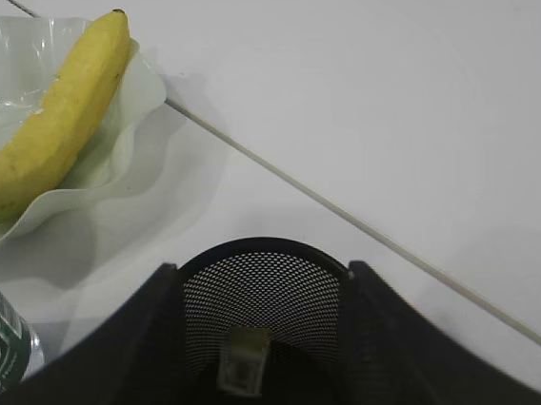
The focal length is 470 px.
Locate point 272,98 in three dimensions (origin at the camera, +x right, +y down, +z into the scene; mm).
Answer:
(2, -90, 398)

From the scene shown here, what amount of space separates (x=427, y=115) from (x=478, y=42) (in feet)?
0.420

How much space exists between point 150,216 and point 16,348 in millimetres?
121

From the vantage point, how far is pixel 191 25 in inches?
18.52

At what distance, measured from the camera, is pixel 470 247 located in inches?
11.94

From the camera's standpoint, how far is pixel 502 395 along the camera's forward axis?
6.7 centimetres

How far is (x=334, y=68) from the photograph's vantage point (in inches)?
16.68

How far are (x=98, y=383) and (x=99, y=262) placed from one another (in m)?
0.240

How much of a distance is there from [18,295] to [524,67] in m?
0.442

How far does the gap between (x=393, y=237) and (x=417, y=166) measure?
0.069m

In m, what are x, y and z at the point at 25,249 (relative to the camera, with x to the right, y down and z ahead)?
(-0.157, 0.030, 0.302)

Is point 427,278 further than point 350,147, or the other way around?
point 350,147

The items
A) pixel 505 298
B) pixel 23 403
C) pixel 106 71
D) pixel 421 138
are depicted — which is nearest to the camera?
pixel 23 403

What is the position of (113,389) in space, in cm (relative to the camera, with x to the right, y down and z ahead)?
(-2.2, 2.7, 6.9)

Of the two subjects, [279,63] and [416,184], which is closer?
[416,184]

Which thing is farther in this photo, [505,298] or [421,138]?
[421,138]

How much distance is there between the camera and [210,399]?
23.7cm

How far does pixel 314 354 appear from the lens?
24.3 centimetres

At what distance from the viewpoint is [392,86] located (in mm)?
408

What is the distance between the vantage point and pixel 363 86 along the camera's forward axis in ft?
1.338

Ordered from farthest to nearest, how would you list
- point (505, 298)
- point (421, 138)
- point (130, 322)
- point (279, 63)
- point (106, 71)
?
1. point (279, 63)
2. point (421, 138)
3. point (106, 71)
4. point (505, 298)
5. point (130, 322)

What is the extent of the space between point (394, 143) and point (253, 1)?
9.77 inches

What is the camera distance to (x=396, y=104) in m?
0.393
